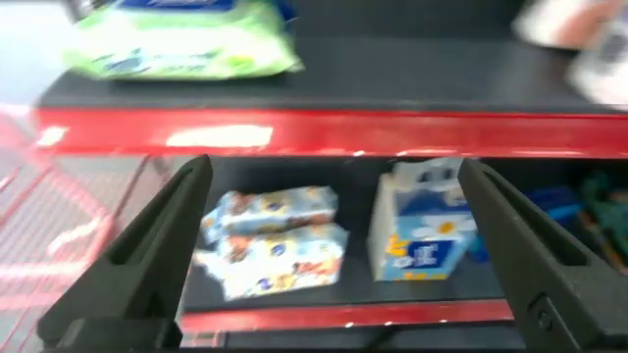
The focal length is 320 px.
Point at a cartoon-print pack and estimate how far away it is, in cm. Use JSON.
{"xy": [267, 264], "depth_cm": 52.5}
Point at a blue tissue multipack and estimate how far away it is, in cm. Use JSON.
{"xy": [422, 235], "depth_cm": 50.5}
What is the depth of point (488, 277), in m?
0.63
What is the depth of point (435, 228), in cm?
49.6
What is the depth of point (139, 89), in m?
0.28
